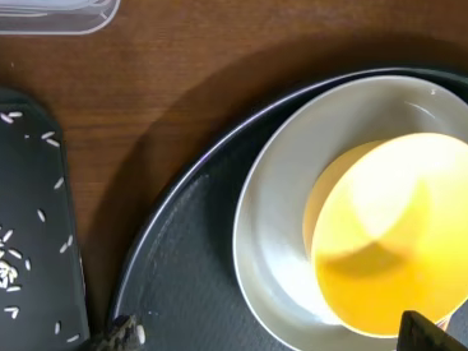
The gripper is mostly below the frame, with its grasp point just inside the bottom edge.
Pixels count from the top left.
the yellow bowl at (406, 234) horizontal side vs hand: right
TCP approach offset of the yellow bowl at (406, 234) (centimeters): 17.0
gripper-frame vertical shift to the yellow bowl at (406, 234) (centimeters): 8.0 down
